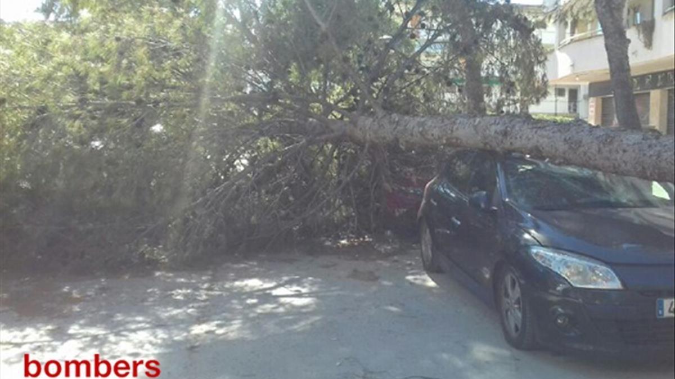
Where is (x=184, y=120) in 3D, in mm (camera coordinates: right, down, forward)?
(-1803, -810, 7953)

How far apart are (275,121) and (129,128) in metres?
1.80

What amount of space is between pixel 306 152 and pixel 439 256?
8.58ft

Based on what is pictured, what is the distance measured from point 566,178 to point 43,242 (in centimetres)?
581

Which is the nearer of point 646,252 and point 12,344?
point 646,252

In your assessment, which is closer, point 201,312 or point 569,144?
point 569,144

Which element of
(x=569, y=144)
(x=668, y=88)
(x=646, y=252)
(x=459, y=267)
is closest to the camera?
(x=646, y=252)

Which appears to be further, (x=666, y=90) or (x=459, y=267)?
(x=666, y=90)

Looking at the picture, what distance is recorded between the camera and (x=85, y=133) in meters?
7.66

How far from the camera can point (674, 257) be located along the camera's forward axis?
3.46 m

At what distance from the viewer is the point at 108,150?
25.4 feet

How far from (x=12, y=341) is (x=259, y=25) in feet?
14.2

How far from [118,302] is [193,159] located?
75.9 inches

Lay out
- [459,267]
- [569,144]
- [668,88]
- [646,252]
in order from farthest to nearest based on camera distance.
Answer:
[668,88] → [459,267] → [569,144] → [646,252]

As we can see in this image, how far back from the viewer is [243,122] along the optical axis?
840 cm

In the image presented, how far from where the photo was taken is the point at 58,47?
7.65 meters

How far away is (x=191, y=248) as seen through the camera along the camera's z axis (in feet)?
25.4

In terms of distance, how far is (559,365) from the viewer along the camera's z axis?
15.3 feet

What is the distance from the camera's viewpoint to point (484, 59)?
9.12m

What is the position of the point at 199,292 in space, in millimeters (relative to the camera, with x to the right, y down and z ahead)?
(-1441, 1071, 7059)

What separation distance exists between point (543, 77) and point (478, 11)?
5.45 ft

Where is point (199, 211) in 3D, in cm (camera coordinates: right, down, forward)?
(-159, 25, 781)

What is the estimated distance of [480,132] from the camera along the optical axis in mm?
6508
